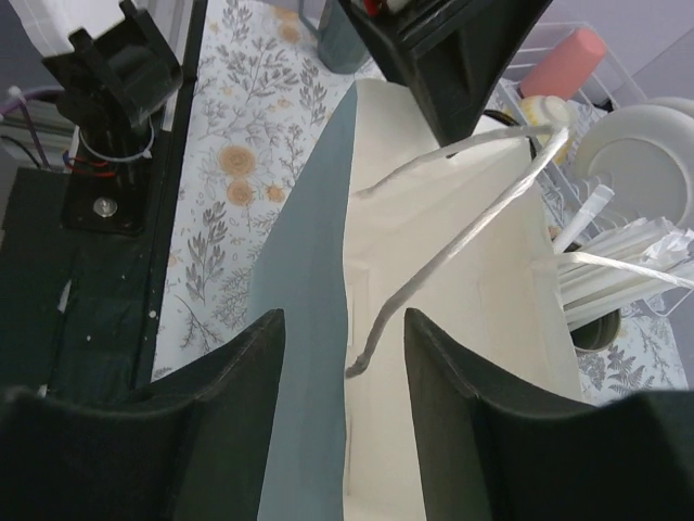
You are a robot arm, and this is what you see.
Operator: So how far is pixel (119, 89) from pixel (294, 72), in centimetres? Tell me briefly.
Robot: Best guess: 28.3cm.
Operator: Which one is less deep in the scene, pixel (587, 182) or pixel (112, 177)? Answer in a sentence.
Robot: Pixel (112, 177) sits closer.
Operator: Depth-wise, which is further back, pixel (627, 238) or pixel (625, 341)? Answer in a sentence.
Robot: Pixel (625, 341) is further.
